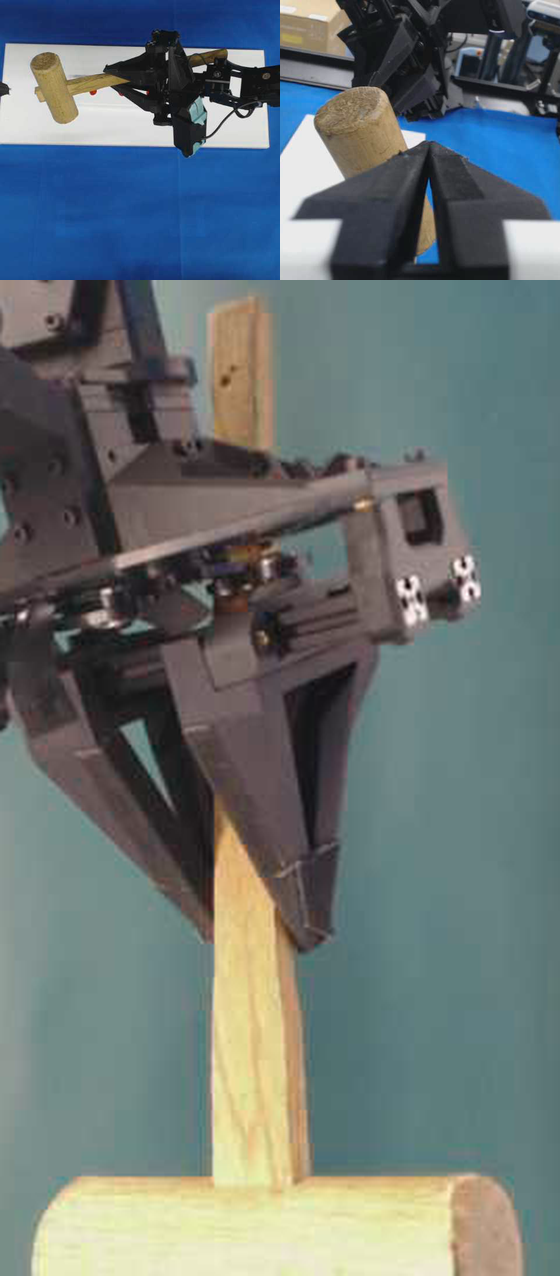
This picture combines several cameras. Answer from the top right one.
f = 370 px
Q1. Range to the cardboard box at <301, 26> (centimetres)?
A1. I'd estimate 213.7 cm.

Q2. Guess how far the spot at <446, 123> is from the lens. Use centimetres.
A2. Approximately 73.3 cm.

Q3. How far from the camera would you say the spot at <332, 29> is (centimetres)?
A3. About 226.1 cm from the camera.

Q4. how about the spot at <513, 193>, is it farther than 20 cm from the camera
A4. No

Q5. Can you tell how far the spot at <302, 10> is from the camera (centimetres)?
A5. Roughly 222.2 cm from the viewpoint.

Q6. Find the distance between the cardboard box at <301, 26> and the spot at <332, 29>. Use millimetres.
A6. The distance is about 197 mm.

